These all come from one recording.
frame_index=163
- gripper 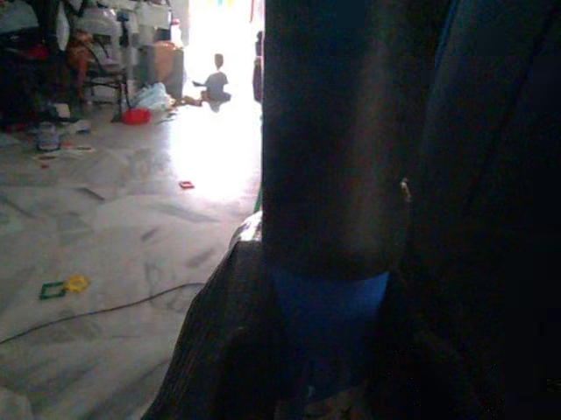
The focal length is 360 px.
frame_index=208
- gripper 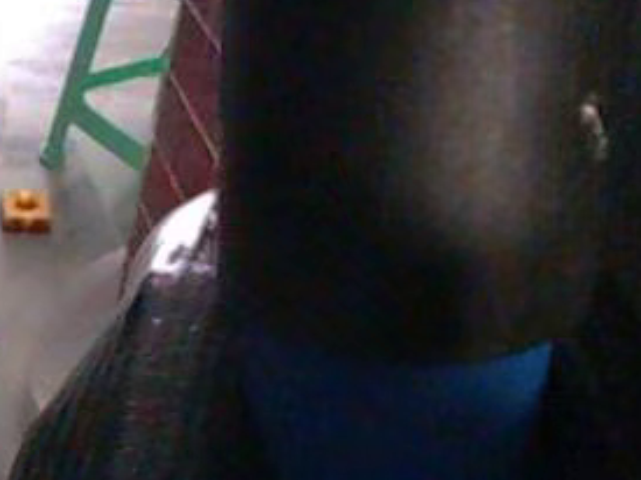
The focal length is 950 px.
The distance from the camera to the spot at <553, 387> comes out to 6.7 cm.
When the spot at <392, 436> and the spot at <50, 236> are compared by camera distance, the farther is the spot at <50, 236>.
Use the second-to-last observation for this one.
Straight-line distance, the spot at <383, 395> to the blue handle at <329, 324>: 1.7 cm.
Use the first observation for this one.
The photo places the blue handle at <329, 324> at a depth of 6.3 cm.
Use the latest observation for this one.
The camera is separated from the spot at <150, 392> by 6.3 cm.
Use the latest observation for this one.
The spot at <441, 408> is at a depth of 6.2 cm.
